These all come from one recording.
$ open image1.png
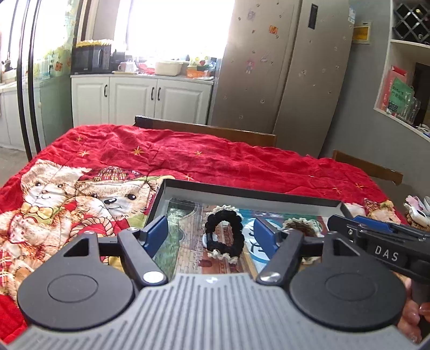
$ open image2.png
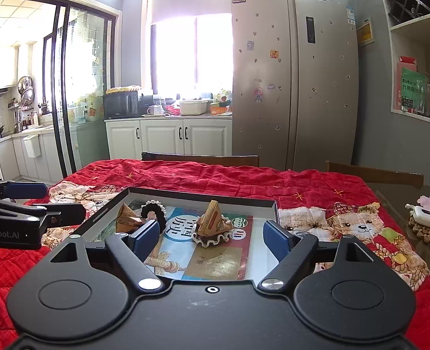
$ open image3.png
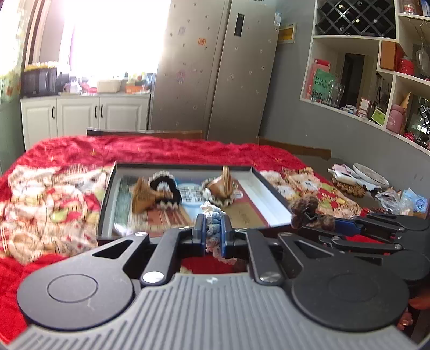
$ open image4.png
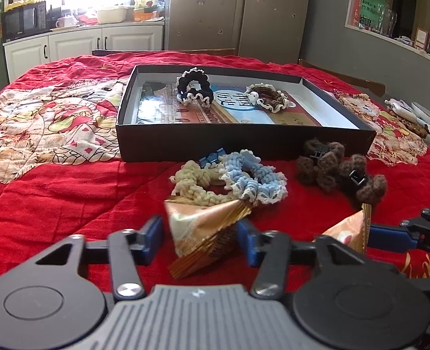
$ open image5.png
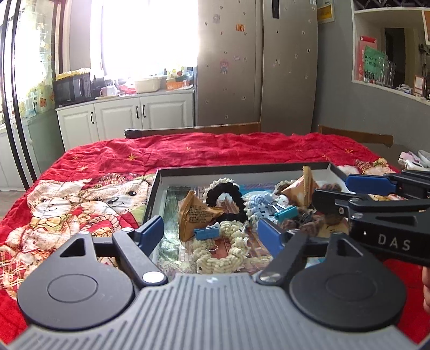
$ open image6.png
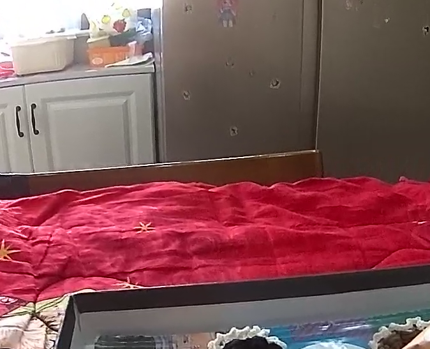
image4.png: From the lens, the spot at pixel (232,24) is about 123.4 centimeters away.
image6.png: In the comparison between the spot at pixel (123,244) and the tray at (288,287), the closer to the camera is the tray at (288,287).
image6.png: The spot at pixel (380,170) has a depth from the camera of 147.6 centimeters.
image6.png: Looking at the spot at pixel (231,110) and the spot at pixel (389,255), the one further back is the spot at pixel (231,110).
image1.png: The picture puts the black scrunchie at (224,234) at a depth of 25.8 centimeters.
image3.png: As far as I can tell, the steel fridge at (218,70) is 135.4 centimeters from the camera.
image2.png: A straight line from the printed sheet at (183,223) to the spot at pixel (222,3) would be 232.8 centimeters long.
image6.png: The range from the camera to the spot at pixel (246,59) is 131.3 centimeters.
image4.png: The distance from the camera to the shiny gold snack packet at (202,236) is 12.6 centimeters.
